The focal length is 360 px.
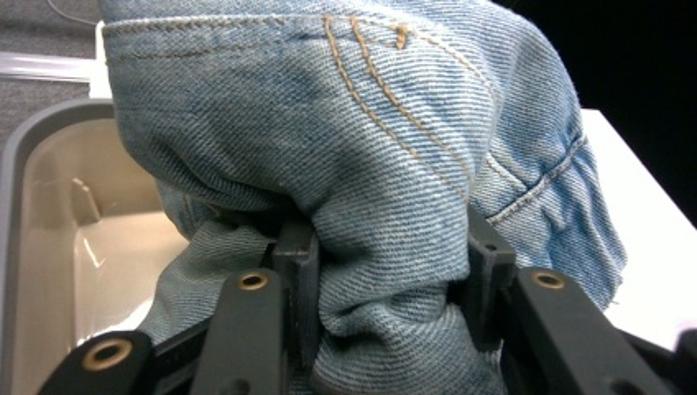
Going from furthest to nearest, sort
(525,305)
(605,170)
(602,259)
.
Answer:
(605,170)
(602,259)
(525,305)

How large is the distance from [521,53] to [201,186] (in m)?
0.084

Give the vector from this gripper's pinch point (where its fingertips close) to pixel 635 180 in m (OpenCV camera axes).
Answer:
(0.464, -0.037, 0.471)

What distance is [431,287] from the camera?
0.073 metres

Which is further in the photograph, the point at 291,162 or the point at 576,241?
the point at 576,241

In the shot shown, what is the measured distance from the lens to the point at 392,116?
6.9 centimetres

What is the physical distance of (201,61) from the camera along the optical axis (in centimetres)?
7.4

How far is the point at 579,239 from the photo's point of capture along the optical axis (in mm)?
105

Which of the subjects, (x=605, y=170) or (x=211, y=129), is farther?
(x=605, y=170)

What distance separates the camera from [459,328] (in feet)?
0.246

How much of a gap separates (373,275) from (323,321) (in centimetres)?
1.7

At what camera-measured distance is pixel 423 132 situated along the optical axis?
0.227ft

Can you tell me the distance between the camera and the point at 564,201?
10.2cm

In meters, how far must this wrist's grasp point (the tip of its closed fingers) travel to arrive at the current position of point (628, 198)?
0.602

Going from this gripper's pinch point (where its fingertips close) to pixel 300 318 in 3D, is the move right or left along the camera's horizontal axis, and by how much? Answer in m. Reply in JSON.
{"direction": "left", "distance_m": 0.019}

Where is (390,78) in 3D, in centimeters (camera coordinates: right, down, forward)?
(0.8, -2.3, 7.0)

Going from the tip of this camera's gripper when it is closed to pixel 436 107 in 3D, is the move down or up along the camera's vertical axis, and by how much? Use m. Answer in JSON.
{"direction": "up", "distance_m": 0.025}

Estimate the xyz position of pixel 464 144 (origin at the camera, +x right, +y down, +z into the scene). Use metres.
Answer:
(0.023, -0.011, 0.072)

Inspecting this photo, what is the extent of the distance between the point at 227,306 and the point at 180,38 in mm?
55

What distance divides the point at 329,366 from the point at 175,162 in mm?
56

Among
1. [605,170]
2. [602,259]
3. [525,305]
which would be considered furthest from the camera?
[605,170]

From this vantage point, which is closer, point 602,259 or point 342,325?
point 342,325

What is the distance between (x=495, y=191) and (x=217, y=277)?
0.246 ft

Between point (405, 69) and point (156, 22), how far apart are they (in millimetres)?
52

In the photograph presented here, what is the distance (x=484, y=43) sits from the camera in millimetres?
81

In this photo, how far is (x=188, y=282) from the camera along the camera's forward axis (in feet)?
0.290

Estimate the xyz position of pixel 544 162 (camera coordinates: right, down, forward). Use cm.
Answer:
(5.4, -1.0, 9.8)
